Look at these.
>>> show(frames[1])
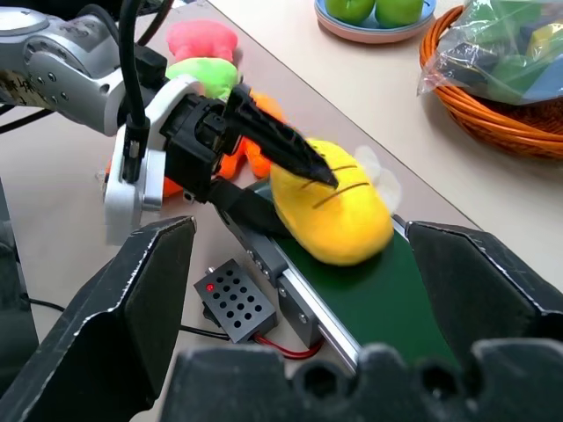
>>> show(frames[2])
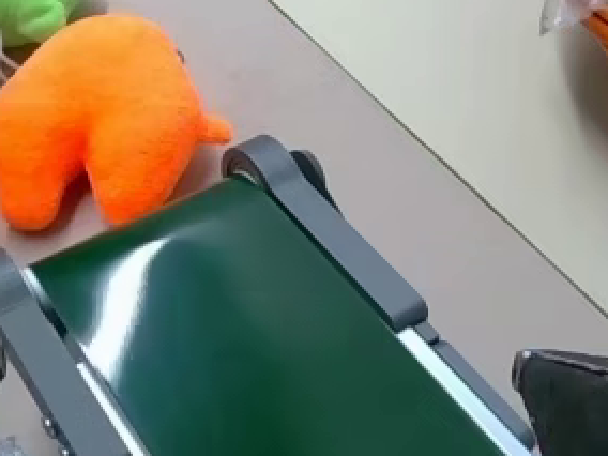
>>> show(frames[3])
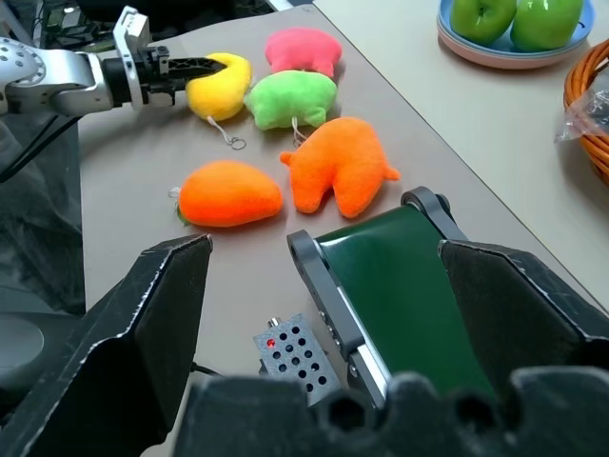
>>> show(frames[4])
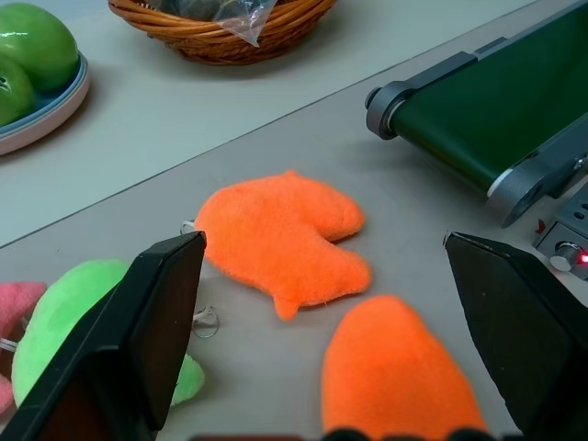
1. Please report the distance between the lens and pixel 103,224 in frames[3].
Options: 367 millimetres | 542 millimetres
367 millimetres
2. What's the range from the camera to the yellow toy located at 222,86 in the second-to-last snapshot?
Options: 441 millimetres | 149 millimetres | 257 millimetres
441 millimetres
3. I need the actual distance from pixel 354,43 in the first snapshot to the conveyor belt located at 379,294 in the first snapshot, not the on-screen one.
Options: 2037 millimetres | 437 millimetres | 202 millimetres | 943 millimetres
437 millimetres
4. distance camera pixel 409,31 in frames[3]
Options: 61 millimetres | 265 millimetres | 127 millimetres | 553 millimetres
553 millimetres
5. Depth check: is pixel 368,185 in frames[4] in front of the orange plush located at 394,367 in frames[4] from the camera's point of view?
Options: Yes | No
No
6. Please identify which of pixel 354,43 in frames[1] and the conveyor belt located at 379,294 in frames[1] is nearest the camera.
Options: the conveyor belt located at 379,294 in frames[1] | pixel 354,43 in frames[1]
the conveyor belt located at 379,294 in frames[1]
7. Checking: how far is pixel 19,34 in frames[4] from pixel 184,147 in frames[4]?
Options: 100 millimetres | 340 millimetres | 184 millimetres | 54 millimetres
184 millimetres
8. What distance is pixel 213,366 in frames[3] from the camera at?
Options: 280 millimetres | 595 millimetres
280 millimetres
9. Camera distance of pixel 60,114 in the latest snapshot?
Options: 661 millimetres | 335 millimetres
335 millimetres
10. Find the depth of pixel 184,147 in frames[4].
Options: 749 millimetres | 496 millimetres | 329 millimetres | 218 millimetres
329 millimetres
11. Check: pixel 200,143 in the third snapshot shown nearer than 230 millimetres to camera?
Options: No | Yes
No
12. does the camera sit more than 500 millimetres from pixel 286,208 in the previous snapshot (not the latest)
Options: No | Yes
No
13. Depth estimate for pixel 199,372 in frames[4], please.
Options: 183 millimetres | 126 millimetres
183 millimetres
